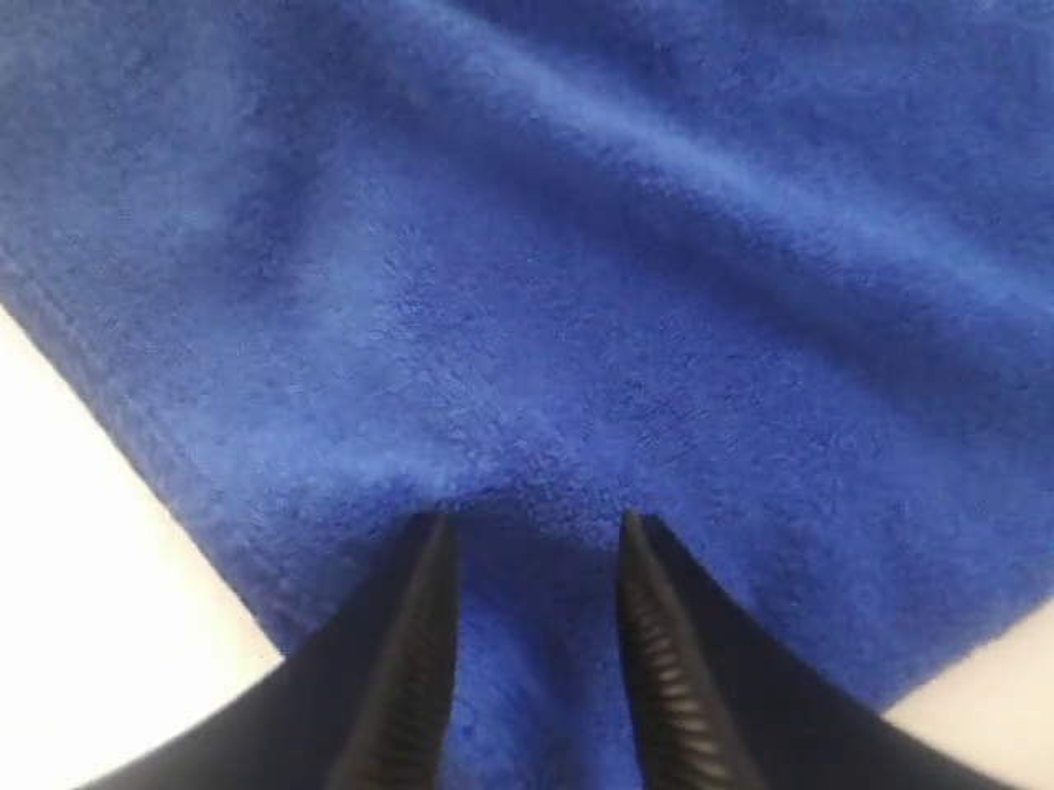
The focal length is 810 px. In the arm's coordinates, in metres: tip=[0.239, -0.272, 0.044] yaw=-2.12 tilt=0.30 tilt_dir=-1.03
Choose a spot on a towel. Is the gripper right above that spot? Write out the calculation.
Towel: pixel (532, 267)
Going straight down, the gripper lands at: (530, 565)
Error right in the picture ≈ 0.001 m
Error up in the picture ≈ 0.045 m
Picture right, in the arm's axes = (cos(yaw), sin(yaw)) = (cos(-2.12), sin(-2.12)) = (-0.522, -0.853)
Picture up, in the arm's axes = (-sin(yaw), cos(yaw)) = (0.853, -0.522)
Move = error right * picture right + error up * picture up = 0.001 * (-0.522, -0.853) + 0.045 * (0.853, -0.522) = (0.038, -0.024) m
New position = tip + move = (0.239, -0.272) + (0.038, -0.024) = (0.277, -0.296) m
Distance to move = sqrt(0.038^2 + (-0.024)^2) = 0.045 m
Lined up (within 0.02 m)? 0.045 >= 0.02, so no
